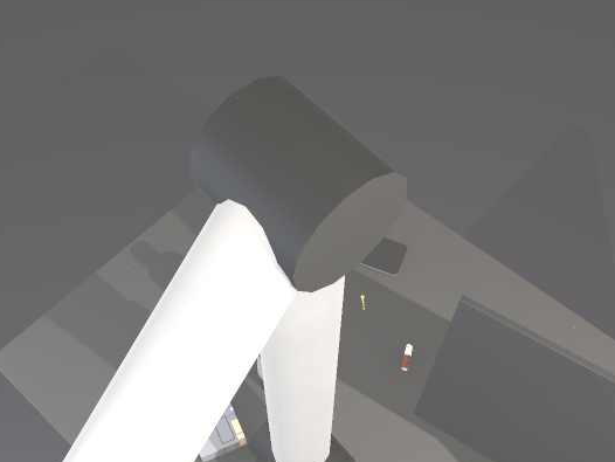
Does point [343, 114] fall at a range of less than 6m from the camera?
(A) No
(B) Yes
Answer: (B) Yes
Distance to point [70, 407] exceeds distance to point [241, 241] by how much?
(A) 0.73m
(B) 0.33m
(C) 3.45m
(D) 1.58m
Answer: (A) 0.73m
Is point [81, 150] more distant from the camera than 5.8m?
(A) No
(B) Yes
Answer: (A) No
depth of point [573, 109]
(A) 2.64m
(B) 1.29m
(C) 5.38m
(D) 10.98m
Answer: (A) 2.64m
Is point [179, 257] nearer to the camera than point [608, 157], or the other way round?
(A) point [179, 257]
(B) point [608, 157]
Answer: (A) point [179, 257]
